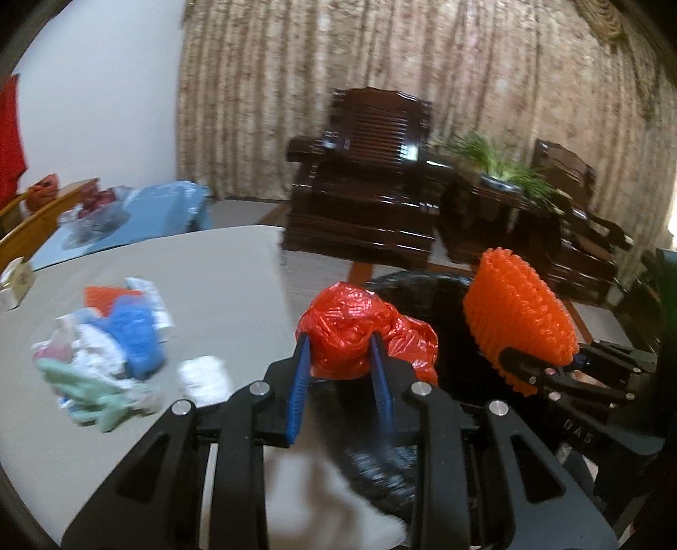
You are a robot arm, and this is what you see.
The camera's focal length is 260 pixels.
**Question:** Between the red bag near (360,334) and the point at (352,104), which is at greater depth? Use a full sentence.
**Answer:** Measured from the camera, the farther of the red bag near (360,334) and the point at (352,104) is the point at (352,104).

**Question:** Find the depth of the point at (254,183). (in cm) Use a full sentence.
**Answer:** In this image, the depth of the point at (254,183) is roughly 214.6 centimeters.

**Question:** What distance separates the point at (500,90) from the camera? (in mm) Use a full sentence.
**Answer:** From the viewpoint of this photo, the point at (500,90) is 1307 millimeters away.

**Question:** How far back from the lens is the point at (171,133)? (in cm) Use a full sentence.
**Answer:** The distance from the camera to the point at (171,133) is 182.0 centimeters.

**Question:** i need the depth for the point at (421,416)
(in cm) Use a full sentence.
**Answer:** From the lens, the point at (421,416) is about 6.7 centimeters away.

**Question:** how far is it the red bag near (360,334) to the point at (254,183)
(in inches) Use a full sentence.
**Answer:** In the real scene, the red bag near (360,334) and the point at (254,183) are separated by 92.2 inches, point to point.

